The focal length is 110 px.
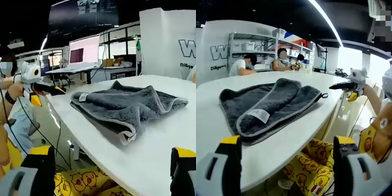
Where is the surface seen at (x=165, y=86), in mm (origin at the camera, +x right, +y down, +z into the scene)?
(441, -74, 590)

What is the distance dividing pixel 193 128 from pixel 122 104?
8.55 inches

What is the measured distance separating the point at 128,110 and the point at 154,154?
10.2 centimetres

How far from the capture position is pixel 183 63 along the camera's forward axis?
1860 mm

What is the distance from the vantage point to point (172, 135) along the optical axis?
0.607 feet

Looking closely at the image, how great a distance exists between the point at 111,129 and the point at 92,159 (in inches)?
3.59

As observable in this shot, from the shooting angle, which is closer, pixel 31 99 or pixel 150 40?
pixel 31 99

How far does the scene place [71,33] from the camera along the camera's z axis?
0.749m

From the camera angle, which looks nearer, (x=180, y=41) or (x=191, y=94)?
(x=191, y=94)

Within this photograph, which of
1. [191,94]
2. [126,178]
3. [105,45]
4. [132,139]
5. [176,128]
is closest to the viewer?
[126,178]

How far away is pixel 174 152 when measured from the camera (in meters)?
0.076

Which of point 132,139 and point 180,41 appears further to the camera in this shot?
point 180,41

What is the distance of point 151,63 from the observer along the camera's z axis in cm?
251.0

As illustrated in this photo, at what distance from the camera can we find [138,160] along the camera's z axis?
0.490 feet

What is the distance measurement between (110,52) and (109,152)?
4.759 m

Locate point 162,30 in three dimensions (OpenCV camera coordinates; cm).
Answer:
(162.6, -180.1, 200.2)

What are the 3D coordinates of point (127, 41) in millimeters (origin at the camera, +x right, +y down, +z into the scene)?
(1064, -2215, 3570)

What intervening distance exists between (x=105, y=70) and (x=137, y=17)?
2.499 meters

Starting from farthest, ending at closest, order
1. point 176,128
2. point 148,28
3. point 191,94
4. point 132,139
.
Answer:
point 148,28
point 191,94
point 176,128
point 132,139

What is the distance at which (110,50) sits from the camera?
437.7 cm

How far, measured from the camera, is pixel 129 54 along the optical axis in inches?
142.76

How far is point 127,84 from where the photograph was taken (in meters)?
0.709

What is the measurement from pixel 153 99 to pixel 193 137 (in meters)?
0.145
